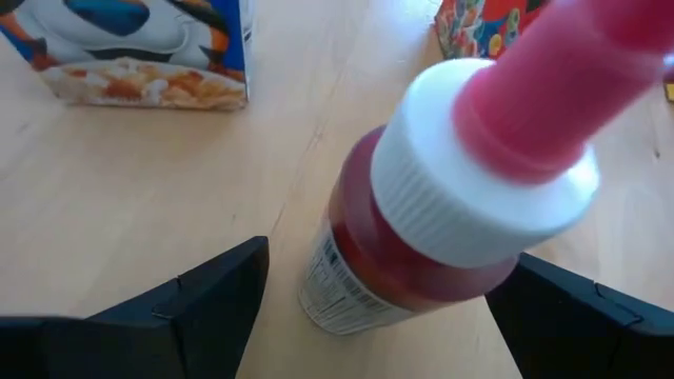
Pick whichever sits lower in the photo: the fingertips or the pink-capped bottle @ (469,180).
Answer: the fingertips
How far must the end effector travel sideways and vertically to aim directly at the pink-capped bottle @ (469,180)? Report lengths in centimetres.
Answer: right: 0.5, up: 4.3
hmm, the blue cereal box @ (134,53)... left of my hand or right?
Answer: left
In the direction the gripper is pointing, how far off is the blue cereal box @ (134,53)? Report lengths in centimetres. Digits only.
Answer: 2.9
